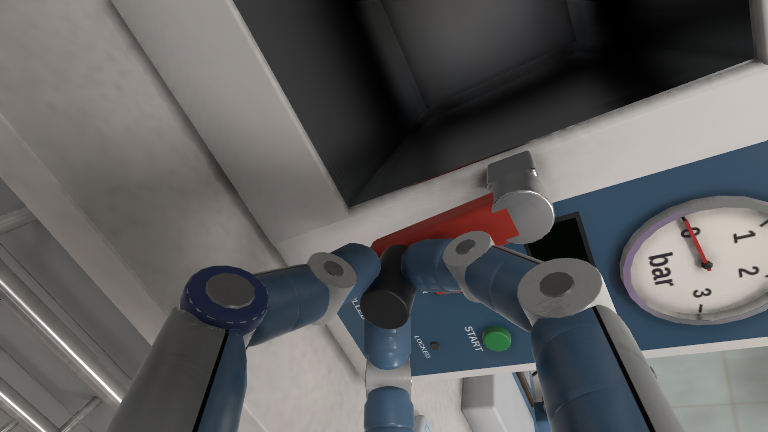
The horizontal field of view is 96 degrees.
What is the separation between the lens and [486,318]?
20.4 cm

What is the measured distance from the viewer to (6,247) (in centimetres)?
24.8

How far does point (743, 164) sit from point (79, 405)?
0.538 meters

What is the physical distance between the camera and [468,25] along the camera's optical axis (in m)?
0.396

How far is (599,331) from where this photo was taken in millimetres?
63

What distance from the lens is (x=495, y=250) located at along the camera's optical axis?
0.098 metres

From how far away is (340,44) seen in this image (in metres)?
0.261

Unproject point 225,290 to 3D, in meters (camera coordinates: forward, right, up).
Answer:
(0.076, -0.035, -0.016)

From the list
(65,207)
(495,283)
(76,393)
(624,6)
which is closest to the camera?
(495,283)

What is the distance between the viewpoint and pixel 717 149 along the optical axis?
13.7 cm

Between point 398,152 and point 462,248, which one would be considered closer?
point 462,248

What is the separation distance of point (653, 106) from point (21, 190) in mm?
264

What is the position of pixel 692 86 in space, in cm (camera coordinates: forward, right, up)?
(13.2, 11.7, 4.9)

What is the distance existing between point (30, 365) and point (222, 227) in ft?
1.014

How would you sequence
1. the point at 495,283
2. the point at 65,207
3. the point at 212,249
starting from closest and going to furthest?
the point at 495,283
the point at 65,207
the point at 212,249

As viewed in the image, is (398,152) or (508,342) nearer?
(508,342)

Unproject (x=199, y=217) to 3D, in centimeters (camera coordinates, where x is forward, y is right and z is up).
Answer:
(19.3, -10.3, -0.1)

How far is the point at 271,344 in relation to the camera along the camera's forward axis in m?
0.211

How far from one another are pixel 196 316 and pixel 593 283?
0.266 ft

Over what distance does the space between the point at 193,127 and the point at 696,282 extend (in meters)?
0.277

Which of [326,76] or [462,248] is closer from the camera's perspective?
[462,248]

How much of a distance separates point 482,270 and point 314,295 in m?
0.046

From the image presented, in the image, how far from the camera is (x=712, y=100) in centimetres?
13.0
